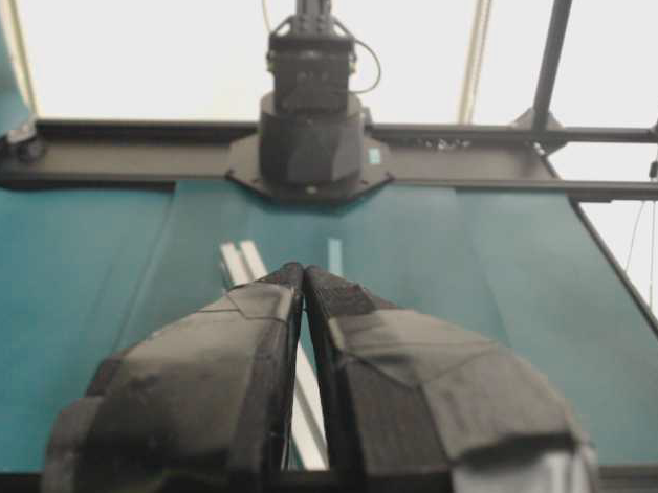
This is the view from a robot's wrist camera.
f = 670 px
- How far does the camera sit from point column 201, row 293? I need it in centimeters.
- Close to 64.6 centimeters.
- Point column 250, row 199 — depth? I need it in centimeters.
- Maybe 79.9 centimeters.
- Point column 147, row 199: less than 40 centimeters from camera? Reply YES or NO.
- NO.
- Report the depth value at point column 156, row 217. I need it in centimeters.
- 77.1 centimeters or so.
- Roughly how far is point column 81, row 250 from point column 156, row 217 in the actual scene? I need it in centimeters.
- The distance is about 9.9 centimeters.
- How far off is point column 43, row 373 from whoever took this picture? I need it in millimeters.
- 544 millimeters.
